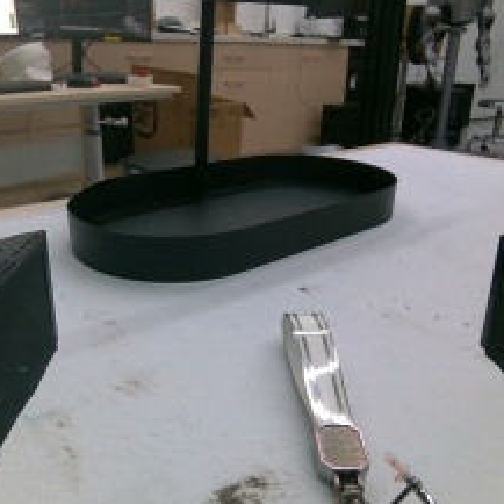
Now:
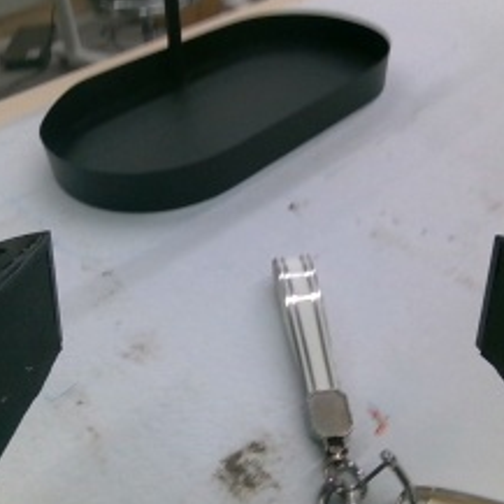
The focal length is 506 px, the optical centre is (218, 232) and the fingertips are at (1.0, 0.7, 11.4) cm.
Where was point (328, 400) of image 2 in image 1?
[339, 433]
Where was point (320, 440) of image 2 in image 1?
[331, 478]
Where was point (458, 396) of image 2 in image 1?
[485, 452]
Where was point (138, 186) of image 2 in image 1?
[153, 252]
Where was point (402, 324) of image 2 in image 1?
[419, 386]
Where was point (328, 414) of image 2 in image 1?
[339, 446]
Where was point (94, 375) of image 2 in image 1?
[80, 401]
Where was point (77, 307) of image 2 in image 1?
[74, 346]
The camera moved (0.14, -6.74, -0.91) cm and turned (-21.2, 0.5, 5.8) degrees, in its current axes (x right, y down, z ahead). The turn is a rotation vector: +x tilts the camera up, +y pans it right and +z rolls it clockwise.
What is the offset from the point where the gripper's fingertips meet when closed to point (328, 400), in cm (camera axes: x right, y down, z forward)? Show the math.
Match in image 1: (339, 433)
Lens distortion: small
Corrected for the turn = (339, 433) rotated by (21.2, -0.5, -5.8) degrees = (336, 224)
Disparity in y = 224 - 400 = -176 px
Pixels from centre = 224 - 232 = -8 px
Depth = (focal length * move down - pixels from centre * move ahead) / disparity = (506 * (-6.74) - (-8) * (-0.91)) / (-176) = (-3410.44 - 7.28) / (-176) = -3417.72 / (-176) = 19.4 cm
Right of the camera = (x - centre x) * depth / focal length = (328 - 218) * 19.4 / 506 = 4.2 cm
Down from the camera = (y - centre y) * depth / focal length = (400 - 232) * 19.4 / 506 = 6.4 cm
Offset = (right, down, depth) - fingertips = (4.2, 6.4, 19.4) - (1.0, 0.7, 11.4) = (3.2, 5.7, 8.0) cm
If I closed now, would that point be between the fingertips? no
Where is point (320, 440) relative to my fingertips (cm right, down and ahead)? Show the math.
Match in image 1: (331, 478)
Lens distortion: small
Corrected for the turn = (331, 478) rotated by (21.2, -0.5, -5.8) degrees = (329, 263)
Disparity in y = 263 - 440 = -177 px
Pixels from centre = 263 - 232 = 31 px
Depth = (focal length * move down - pixels from centre * move ahead) / disparity = (506 * (-6.74) - 31 * (-0.91)) / (-177) = (-3410.44 - (-28.21)) / (-177) = -3382.23 / (-177) = 19.1 cm
Right of the camera = (x - centre x) * depth / focal length = (320 - 218) * 19.1 / 506 = 3.9 cm
Down from the camera = (y - centre y) * depth / focal length = (440 - 232) * 19.1 / 506 = 7.9 cm
Offset = (right, down, depth) - fingertips = (3.9, 7.9, 19.1) - (1.0, 0.7, 11.4) = (2.9, 7.2, 7.7) cm
If I closed now, would that point be between the fingertips? no
